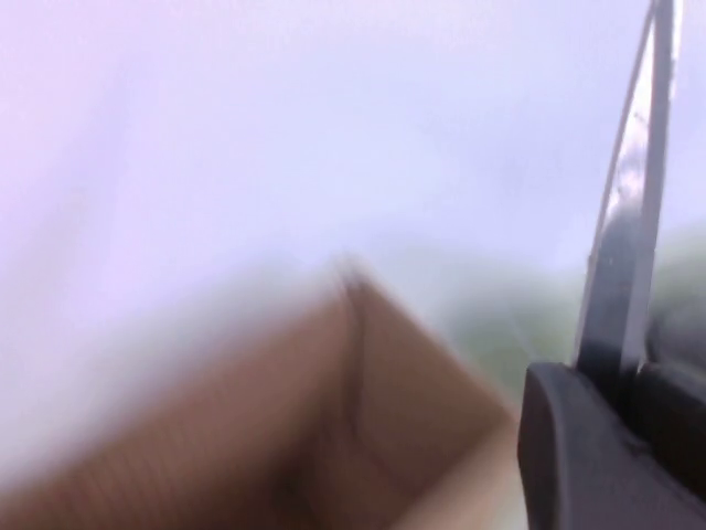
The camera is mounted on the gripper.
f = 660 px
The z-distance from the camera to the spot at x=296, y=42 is 0.32 meters.
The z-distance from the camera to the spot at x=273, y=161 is 0.35 meters.
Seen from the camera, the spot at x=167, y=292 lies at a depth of 0.37 meters.
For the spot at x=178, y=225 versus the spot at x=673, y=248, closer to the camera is the spot at x=178, y=225.
